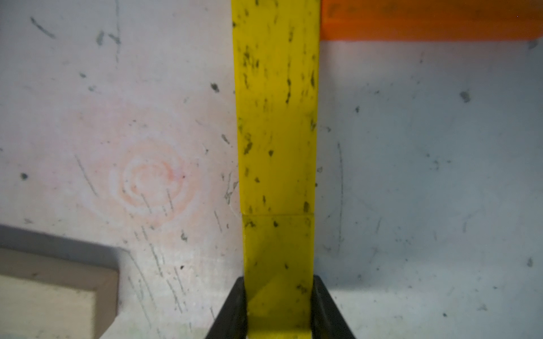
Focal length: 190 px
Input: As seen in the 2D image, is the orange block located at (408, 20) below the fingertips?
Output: No
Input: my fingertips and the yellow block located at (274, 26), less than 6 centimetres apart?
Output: No
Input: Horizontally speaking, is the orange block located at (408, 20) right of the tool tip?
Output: Yes
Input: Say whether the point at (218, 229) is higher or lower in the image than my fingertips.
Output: Higher
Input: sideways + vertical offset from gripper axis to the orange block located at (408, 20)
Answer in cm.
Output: right: 4.5 and up: 10.3
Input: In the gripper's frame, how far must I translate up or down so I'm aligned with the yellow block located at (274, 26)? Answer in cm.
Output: up: 10.1
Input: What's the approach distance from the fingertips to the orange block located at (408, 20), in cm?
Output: 1.7
